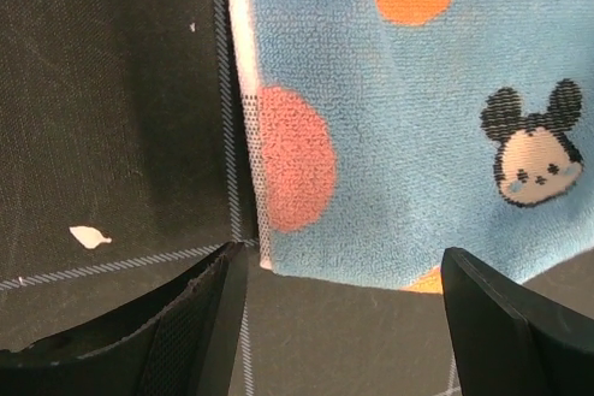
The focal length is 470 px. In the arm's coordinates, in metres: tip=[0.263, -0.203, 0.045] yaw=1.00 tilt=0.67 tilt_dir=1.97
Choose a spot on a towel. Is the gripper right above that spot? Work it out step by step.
Towel: pixel (502, 83)
Where the gripper would land: (324, 235)
Gap right in the picture ≈ 0.082 m
Gap up in the picture ≈ 0.047 m
Picture right, in the arm's axes = (cos(yaw), sin(yaw)) = (cos(1.00), sin(1.00)) = (0.540, 0.841)
Picture up, in the arm's axes = (-sin(yaw), cos(yaw)) = (-0.841, 0.540)
Move = gap right × picture right + gap up × picture up = 0.082 × (0.540, 0.841) + 0.047 × (-0.841, 0.540) = (0.005, 0.094) m
Target = tip + move = (0.263, -0.203) + (0.005, 0.094) = (0.268, -0.109) m
Length of the move = √(0.005² + 0.094²) = 0.094 m
Lined up (within 0.02 m)? 0.094 ≥ 0.02, so no
